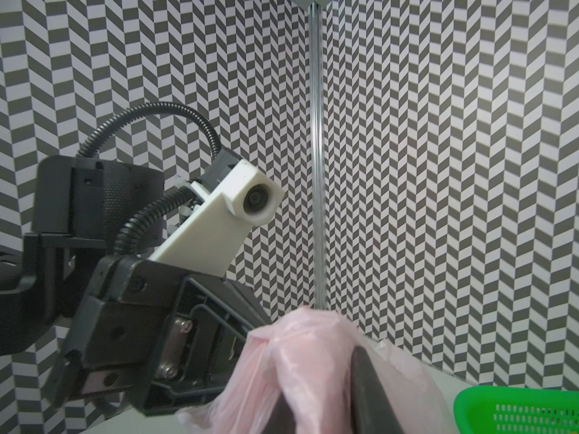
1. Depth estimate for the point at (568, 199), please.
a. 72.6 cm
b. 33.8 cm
b
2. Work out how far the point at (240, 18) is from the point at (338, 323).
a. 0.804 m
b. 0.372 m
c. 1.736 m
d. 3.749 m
a
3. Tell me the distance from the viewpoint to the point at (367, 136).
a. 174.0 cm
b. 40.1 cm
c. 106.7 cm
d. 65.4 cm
d
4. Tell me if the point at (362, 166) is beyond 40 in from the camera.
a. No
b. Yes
a
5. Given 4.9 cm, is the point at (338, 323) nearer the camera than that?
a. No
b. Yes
a
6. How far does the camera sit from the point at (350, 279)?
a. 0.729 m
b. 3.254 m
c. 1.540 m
a
